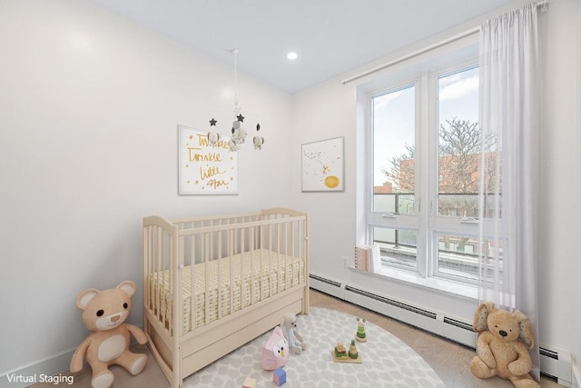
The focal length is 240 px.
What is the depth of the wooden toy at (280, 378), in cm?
151.2
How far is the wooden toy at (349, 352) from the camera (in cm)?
174.4
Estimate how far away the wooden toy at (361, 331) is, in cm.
197.3
